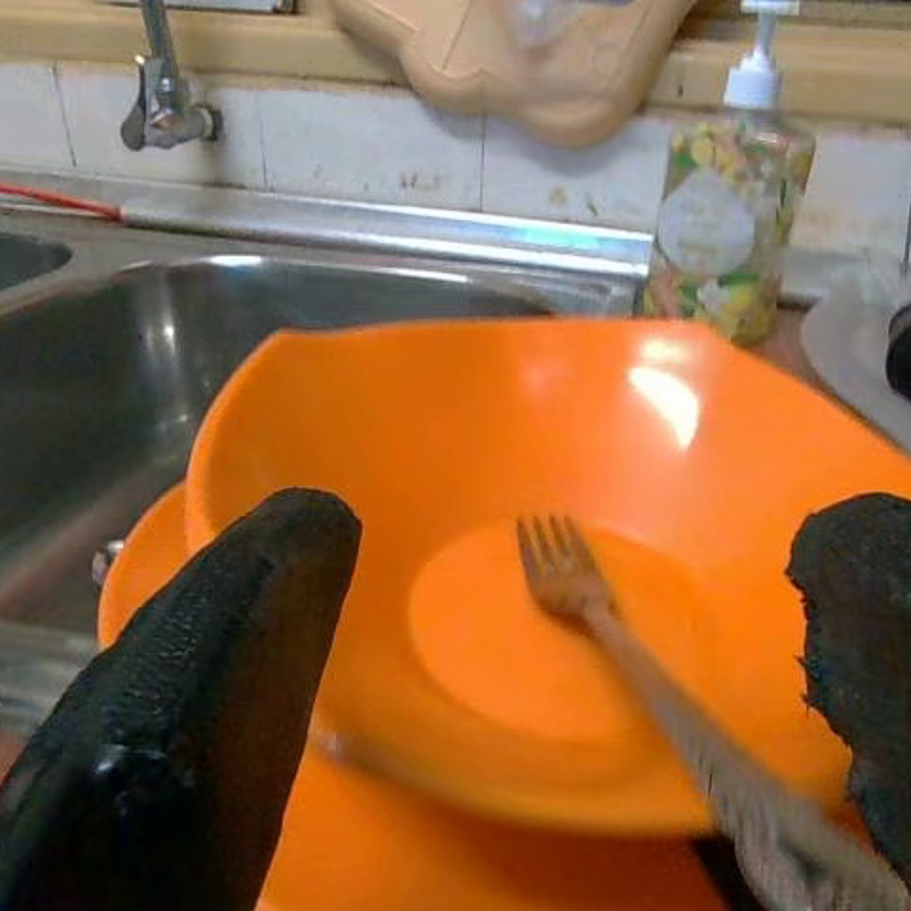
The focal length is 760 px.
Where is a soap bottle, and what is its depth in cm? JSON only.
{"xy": [739, 166], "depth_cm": 42.0}
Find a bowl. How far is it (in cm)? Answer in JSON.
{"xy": [689, 454], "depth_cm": 25.6}
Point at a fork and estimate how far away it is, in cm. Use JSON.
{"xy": [798, 862], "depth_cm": 10.4}
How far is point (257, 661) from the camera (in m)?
0.07
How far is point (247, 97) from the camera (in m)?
0.61
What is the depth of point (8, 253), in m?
0.62
